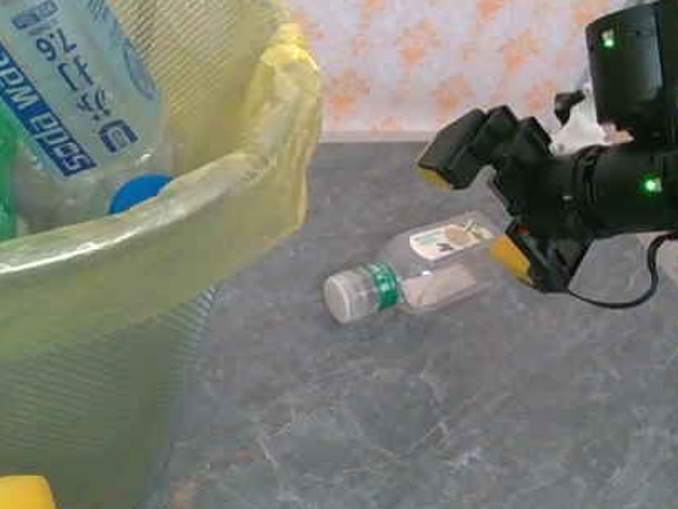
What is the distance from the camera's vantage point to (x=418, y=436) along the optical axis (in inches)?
18.97

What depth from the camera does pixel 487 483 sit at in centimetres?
47.0

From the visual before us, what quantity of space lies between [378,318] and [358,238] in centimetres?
9.5

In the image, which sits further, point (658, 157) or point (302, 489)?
point (302, 489)

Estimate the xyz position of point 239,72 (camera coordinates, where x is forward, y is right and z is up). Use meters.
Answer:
(0.280, -0.042, 0.077)

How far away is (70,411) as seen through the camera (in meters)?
0.235

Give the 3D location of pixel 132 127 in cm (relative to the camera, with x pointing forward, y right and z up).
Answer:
(29.1, -9.1, 5.6)

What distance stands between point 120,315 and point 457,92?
0.661 metres

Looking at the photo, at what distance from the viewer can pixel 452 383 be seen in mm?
524

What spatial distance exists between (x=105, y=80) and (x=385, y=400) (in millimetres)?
316

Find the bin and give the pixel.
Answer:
[87, 222]

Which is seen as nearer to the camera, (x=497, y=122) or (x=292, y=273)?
(x=497, y=122)

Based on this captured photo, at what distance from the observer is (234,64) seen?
28.5cm

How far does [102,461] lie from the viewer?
11.33 inches

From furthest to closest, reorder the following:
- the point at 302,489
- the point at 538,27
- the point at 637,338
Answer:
the point at 538,27, the point at 637,338, the point at 302,489

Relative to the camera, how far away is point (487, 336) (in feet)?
1.873

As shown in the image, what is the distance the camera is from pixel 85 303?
178 mm

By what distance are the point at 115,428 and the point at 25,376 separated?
0.229 feet
